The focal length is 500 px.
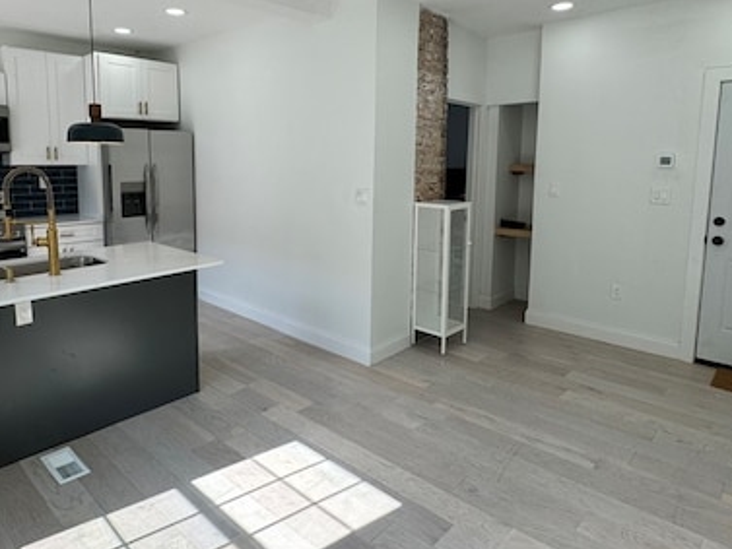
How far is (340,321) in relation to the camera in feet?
13.0

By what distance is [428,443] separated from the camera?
9.50 ft

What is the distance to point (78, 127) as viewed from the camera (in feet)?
8.21

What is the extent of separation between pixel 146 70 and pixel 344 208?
104 inches

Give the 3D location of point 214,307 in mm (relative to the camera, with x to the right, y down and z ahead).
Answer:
(-1555, 305, 5012)

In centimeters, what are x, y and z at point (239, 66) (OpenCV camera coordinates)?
(-116, -190, 426)

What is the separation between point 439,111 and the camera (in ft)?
13.7

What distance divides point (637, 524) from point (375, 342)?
1.88 metres

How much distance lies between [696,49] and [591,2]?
2.55 ft

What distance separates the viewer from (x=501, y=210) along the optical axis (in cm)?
530

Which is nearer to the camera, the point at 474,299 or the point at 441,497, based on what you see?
the point at 441,497

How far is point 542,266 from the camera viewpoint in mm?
4676

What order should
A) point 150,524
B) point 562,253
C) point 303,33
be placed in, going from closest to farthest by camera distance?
point 150,524 < point 303,33 < point 562,253

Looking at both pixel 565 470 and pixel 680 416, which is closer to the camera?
pixel 565 470

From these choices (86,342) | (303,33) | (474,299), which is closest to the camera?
(86,342)

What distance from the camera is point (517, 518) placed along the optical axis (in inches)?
93.7

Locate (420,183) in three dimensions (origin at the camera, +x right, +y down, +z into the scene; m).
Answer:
(0.41, -0.76, 4.07)

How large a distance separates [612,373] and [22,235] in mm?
4878

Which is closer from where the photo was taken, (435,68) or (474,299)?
(435,68)

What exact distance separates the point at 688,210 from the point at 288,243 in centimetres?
301

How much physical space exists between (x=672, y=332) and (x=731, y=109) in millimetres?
1653

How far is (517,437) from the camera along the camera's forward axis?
3.01m

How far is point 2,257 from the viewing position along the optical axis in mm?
4097
